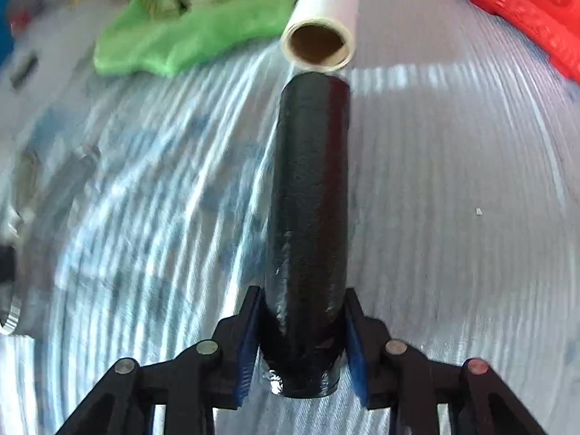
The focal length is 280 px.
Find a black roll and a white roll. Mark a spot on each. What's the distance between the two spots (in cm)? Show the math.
Black roll: pixel (313, 199), depth ≈ 10.0 cm
White roll: pixel (326, 9), depth ≈ 12.6 cm
Gap across the image ≈ 11.7 cm
Depth gap = 12.6 - 10.0 = 2.6 cm
Straight-line distance = √(gap across the image² + depth gap²) = √(11.7² + 2.6²) = 12.0 cm
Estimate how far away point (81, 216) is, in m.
0.139
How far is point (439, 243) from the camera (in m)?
0.130
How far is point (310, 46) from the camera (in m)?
0.148
